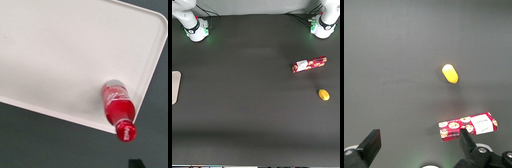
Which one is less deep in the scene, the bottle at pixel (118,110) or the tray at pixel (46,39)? bottle
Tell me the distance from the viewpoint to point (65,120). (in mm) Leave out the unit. 540
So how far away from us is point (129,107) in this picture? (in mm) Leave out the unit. 392
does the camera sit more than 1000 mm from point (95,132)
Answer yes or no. No
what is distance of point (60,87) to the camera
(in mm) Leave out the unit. 518
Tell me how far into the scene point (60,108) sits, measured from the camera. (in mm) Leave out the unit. 531
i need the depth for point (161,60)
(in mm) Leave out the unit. 508
